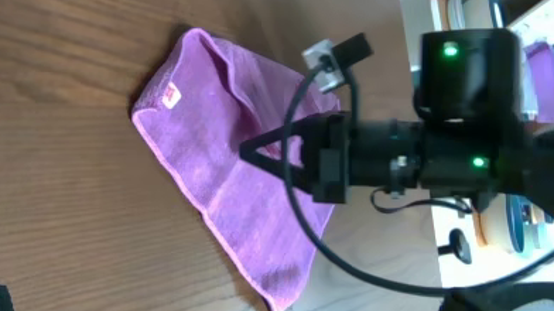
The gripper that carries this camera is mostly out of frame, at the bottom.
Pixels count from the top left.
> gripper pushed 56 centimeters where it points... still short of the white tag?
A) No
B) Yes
A
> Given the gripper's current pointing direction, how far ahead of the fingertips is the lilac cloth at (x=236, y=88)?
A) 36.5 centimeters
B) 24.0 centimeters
A
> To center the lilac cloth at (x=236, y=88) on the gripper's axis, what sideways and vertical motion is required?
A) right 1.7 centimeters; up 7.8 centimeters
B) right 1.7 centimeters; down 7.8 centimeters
B
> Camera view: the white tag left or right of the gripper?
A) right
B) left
B
